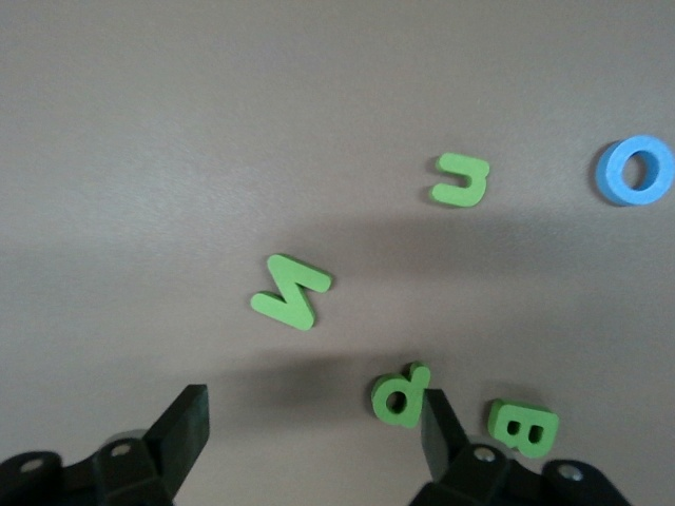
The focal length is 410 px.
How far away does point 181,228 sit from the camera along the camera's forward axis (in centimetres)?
19.9

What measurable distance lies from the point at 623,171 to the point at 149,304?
0.243m

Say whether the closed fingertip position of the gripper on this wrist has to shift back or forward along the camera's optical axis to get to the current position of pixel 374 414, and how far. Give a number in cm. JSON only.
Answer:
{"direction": "forward", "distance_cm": 4.4}

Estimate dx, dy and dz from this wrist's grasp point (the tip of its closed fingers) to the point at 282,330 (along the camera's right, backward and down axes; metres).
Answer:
(-0.019, -0.040, -0.026)

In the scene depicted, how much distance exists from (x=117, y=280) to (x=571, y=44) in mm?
248

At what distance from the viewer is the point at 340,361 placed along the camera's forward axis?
0.674 ft

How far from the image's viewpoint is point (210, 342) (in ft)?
0.669

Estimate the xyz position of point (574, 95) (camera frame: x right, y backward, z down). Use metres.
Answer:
(0.113, -0.196, -0.078)

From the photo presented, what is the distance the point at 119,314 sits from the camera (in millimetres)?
202

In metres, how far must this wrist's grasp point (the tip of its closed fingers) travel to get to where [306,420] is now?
0.049

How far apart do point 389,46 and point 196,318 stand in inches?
6.37

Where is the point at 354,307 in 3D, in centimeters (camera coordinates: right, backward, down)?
(0.7, -20.3, 2.5)

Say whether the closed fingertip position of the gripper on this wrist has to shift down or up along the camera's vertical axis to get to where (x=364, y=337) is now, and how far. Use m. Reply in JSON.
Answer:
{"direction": "up", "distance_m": 0.022}

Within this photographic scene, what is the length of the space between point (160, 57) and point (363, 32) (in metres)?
0.097

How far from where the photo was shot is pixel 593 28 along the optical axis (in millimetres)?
193

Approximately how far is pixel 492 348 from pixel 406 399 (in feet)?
0.165

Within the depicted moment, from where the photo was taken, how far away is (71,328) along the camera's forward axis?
0.202 metres

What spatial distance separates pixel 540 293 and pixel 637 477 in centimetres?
11.2

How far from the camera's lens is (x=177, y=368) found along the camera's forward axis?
8.06 inches

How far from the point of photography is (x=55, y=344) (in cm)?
20.3

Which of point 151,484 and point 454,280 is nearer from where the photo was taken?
point 151,484

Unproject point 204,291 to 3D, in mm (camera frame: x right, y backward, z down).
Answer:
(-68, -202, 17)

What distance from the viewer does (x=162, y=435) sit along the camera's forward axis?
0.121 meters

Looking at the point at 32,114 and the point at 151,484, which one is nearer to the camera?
the point at 151,484

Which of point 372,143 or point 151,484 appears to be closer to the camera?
point 151,484
